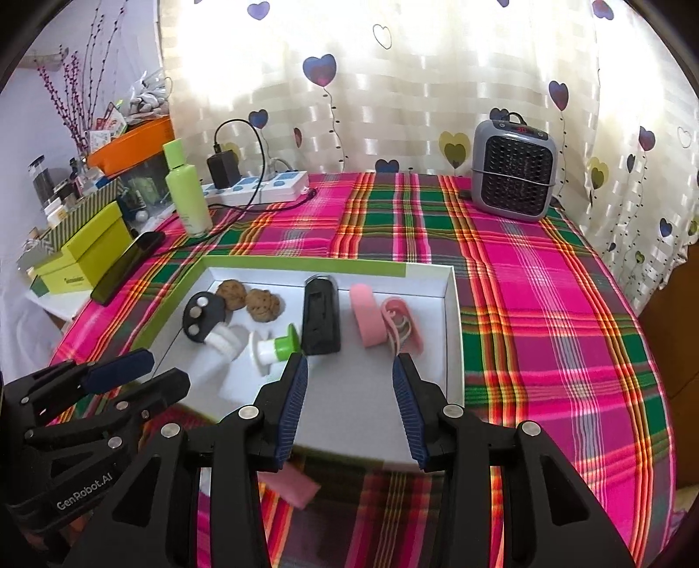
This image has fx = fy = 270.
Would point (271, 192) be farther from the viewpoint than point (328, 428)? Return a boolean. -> True
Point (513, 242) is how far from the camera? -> It's 27.5 centimeters away.
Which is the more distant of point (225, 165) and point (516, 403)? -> Farther: point (225, 165)
